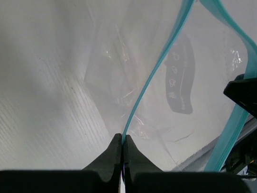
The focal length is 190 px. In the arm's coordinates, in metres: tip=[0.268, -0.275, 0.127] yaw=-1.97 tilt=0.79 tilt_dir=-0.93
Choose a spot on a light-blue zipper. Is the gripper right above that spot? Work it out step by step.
Light-blue zipper: pixel (169, 42)
Where the gripper would land: (85, 113)
Offset right in the image ≈ 0.132 m
Offset up in the image ≈ 0.101 m
Image right, in the arm's axes = (cos(yaw), sin(yaw)) = (cos(-1.97), sin(-1.97)) = (-0.389, -0.921)
Image up, in the arm's axes = (-sin(yaw), cos(yaw)) = (0.921, -0.389)
Move = offset right · image right + offset up · image up = 0.132 · (-0.389, -0.921) + 0.101 · (0.921, -0.389) = (0.042, -0.161) m
Target = tip + move = (0.268, -0.275) + (0.042, -0.161) = (0.310, -0.436) m
Distance to move = √(0.042² + (-0.161)²) = 0.166 m
Lined up (within 0.02 m)? 0.166 ≥ 0.02, so no
